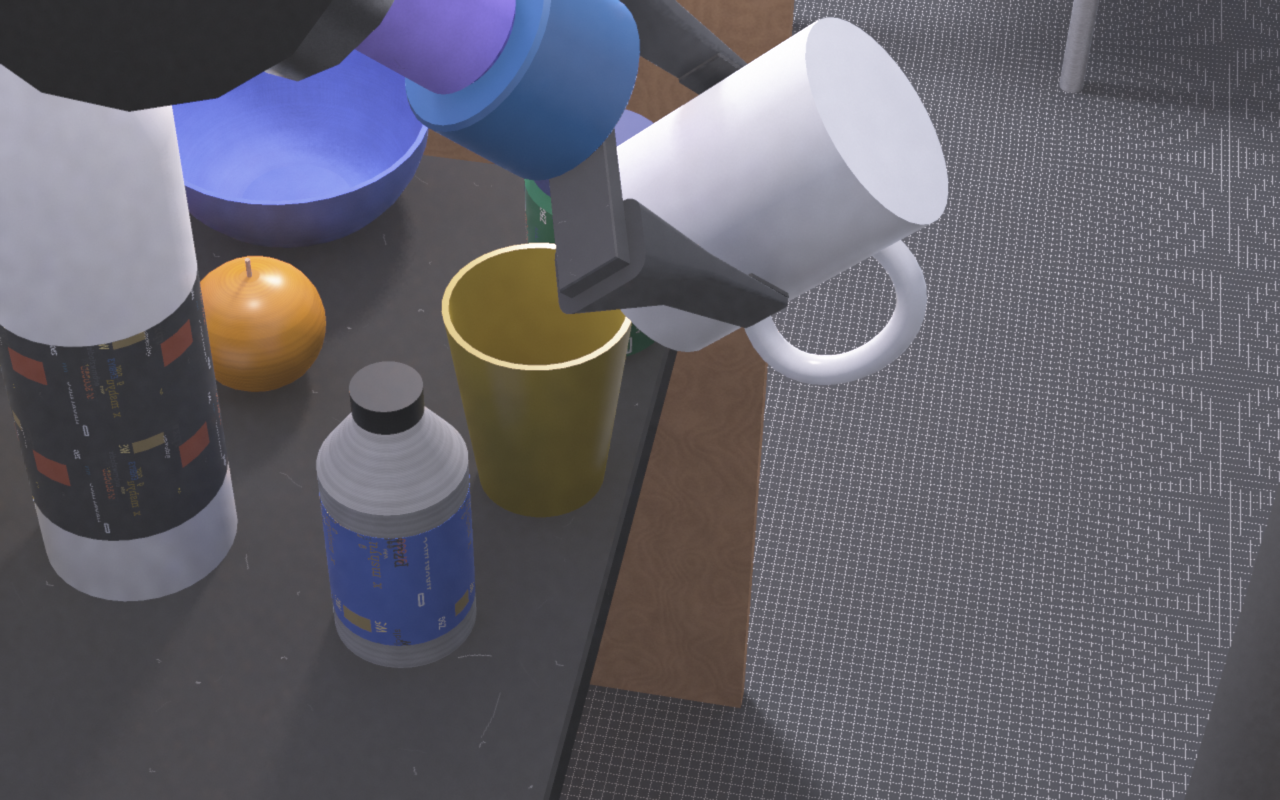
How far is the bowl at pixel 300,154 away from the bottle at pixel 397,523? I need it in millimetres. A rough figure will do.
Around 380 millimetres
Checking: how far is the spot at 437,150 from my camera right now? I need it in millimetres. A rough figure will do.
Around 1600 millimetres
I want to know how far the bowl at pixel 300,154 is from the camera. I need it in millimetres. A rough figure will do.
Around 1245 millimetres
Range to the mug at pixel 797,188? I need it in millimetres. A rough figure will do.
Around 684 millimetres
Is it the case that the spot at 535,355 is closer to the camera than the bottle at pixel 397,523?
No
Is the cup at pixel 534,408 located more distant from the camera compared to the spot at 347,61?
No
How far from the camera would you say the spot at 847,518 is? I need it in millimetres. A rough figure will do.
Around 2129 millimetres
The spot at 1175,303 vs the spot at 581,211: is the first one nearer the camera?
No
